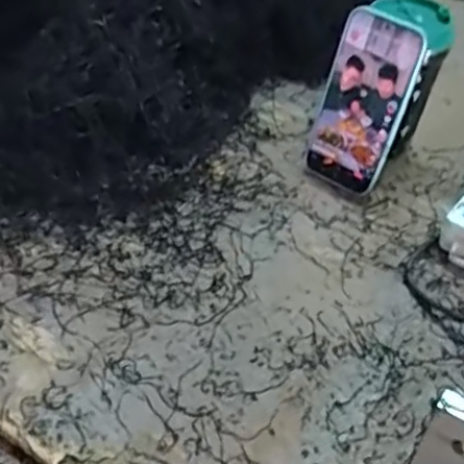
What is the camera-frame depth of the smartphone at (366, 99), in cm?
61.7
